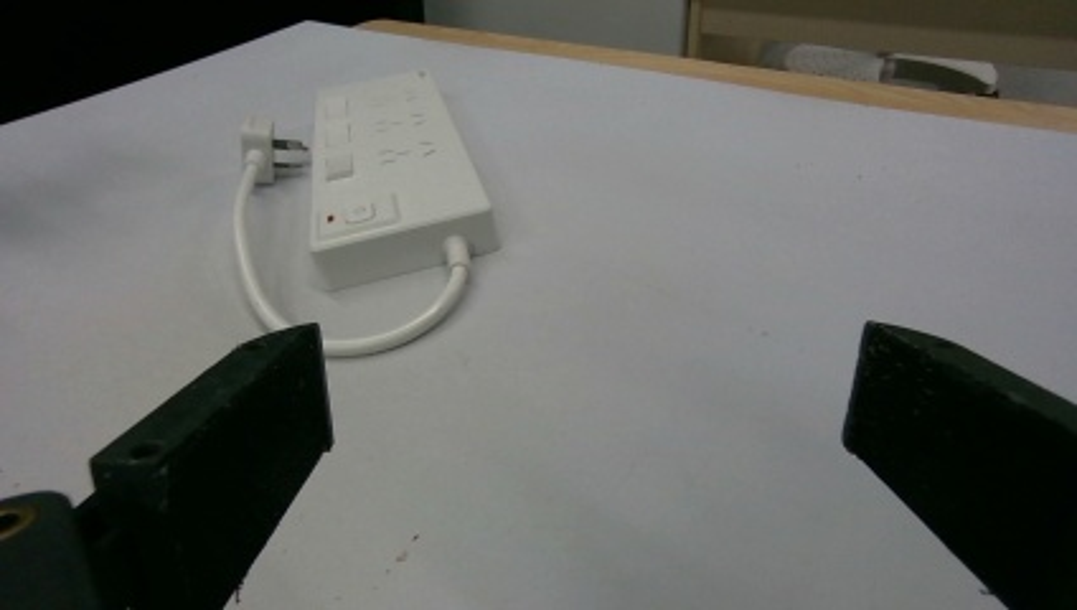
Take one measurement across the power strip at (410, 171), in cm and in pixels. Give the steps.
Actual span ≈ 8.1 cm
Edge pixels: (313, 192), (467, 159)
Span in the image = √((467 - 313)² + (192 - 159)²) = 157 px
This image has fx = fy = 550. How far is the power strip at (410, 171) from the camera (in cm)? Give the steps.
Distance = focal length · actual span / span in the image = 550 · 8.1 / 157 = 28.4 cm
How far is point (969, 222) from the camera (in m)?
0.259
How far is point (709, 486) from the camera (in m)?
0.171
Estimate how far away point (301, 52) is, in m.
0.561
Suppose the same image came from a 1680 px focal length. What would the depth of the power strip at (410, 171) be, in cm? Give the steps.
Distance = focal length · actual span / span in the image = 1680 · 8.1 / 157 = 86.7 cm
